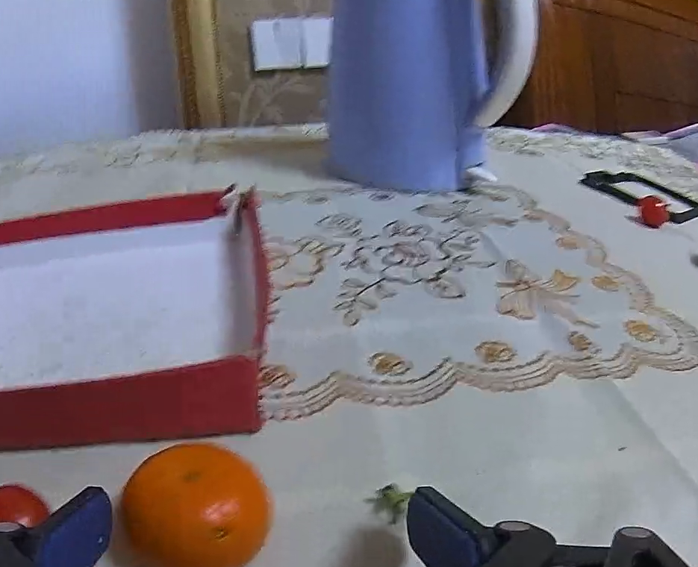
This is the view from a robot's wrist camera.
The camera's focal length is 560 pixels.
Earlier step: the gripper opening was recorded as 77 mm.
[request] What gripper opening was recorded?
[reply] The recorded gripper opening was 77 mm.
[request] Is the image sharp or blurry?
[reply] Blurry
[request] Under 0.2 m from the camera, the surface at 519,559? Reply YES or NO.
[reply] YES.
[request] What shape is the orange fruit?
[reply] The orange fruit is round.
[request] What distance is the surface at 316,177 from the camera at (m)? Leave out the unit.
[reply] 0.504
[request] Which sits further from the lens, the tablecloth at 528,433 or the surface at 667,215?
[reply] surface at 667,215
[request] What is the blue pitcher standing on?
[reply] The embroidered tablecloth
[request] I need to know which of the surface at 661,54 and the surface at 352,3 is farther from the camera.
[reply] surface at 661,54
